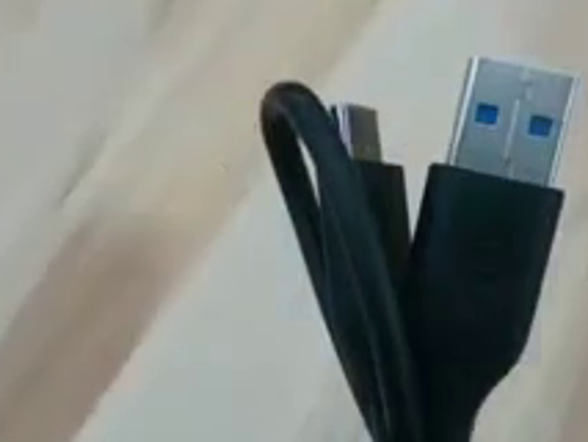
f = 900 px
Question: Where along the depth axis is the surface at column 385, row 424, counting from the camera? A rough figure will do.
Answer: 10 cm.

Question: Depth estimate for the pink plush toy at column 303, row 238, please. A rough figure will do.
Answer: I can't see the pink plush toy here.

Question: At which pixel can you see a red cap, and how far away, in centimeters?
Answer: I can't find the red cap in this picture.

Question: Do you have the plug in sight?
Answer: Yep.

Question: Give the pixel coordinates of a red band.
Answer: I don't see any red band in this image.

